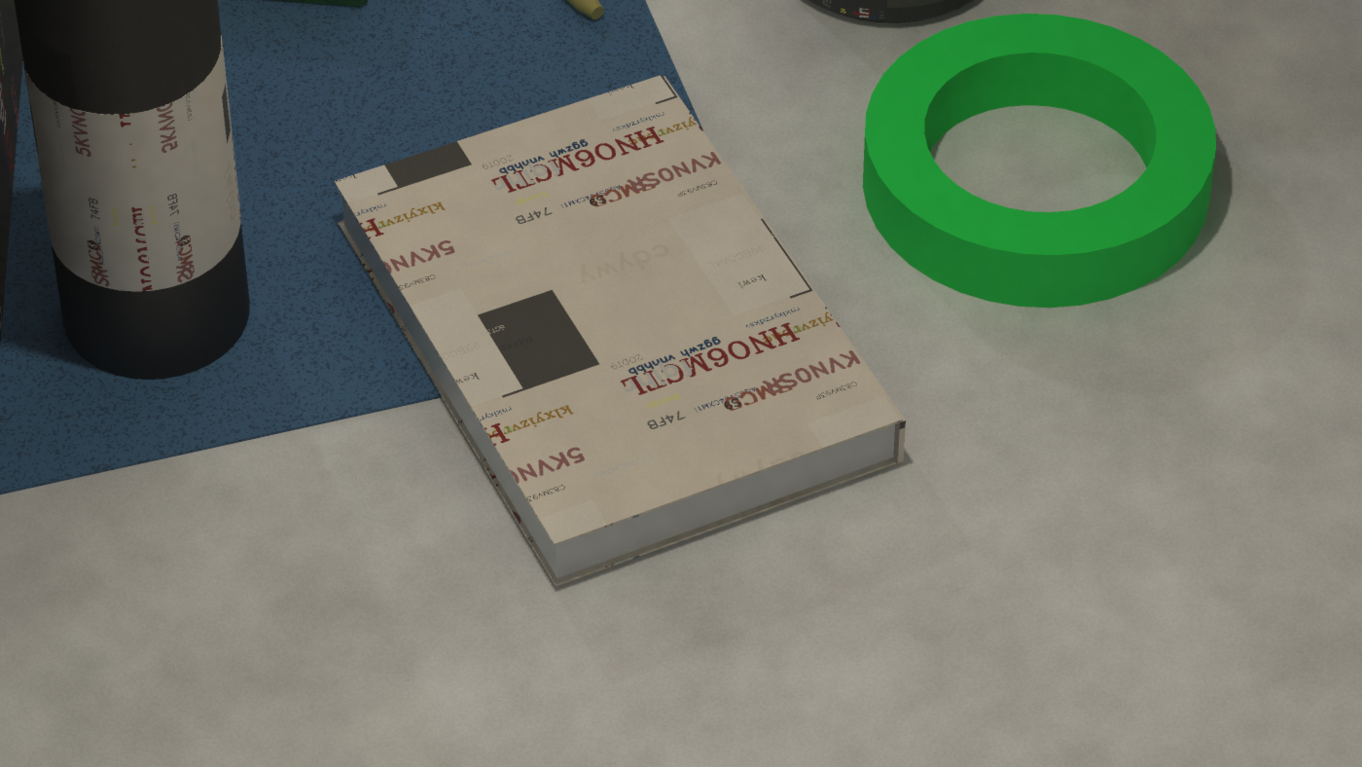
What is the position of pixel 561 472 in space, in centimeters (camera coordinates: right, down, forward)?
(-3.6, 2.7, 130.6)

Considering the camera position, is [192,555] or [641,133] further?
[641,133]

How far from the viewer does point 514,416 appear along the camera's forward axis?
1.32 metres

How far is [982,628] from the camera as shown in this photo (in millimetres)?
1291

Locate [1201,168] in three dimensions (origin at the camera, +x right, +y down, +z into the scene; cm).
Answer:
(16.9, -7.0, 139.2)

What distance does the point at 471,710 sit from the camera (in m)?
1.27

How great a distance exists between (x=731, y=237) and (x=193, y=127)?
18.5 centimetres

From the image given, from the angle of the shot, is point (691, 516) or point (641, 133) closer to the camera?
point (691, 516)

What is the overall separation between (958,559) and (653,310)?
0.13m

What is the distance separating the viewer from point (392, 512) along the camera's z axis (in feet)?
4.34

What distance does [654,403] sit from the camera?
1.33 meters

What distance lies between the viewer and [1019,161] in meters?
1.43

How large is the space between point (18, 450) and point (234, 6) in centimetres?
21.4

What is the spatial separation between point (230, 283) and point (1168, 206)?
302 mm

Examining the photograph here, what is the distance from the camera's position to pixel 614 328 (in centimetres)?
134.8

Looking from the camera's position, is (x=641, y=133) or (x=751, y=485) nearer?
(x=751, y=485)

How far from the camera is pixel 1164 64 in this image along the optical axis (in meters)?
1.43

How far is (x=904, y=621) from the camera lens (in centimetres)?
129.2

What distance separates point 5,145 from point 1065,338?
0.35 m

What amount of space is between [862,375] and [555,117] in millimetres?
153

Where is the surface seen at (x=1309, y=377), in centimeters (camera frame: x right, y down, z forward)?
(20.0, -0.2, 136.2)
